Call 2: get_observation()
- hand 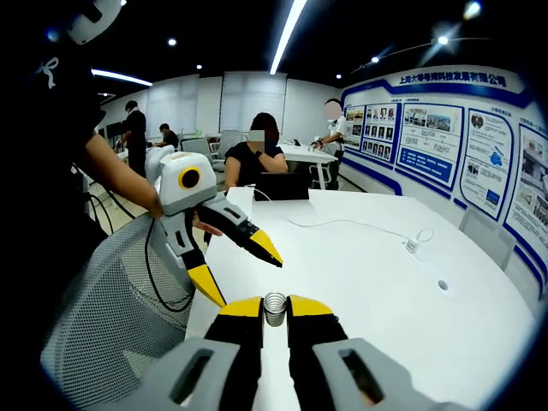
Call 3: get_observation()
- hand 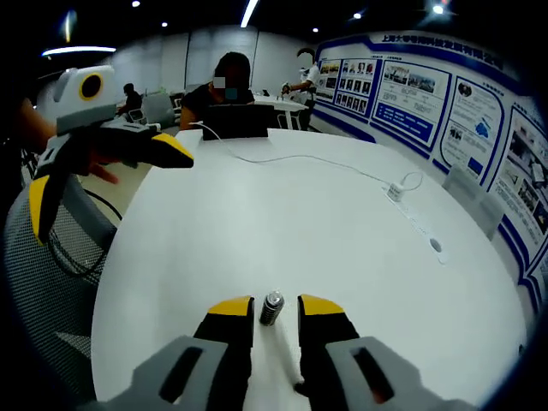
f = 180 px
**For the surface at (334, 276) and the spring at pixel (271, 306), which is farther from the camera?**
surface at (334, 276)

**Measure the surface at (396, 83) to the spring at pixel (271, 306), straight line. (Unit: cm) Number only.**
286.5

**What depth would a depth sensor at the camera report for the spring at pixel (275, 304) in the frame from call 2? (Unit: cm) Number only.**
11.1

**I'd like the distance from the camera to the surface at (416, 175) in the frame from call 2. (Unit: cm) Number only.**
199.3

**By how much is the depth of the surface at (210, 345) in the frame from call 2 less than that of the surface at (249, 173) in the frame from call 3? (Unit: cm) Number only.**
32.8

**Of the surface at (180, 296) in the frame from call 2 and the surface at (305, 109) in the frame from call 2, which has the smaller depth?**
surface at (180, 296) in the frame from call 2

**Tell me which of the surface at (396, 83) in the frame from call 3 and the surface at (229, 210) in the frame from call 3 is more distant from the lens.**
surface at (396, 83) in the frame from call 3

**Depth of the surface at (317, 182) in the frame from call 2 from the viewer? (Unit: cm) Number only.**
251.6

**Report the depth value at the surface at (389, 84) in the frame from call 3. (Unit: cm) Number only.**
170.4

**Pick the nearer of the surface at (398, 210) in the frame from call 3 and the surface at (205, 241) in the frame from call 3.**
surface at (205, 241) in the frame from call 3

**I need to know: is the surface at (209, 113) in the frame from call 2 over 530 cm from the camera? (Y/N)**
N

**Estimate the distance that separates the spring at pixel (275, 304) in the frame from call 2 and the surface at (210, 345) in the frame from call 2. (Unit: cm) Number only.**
6.7

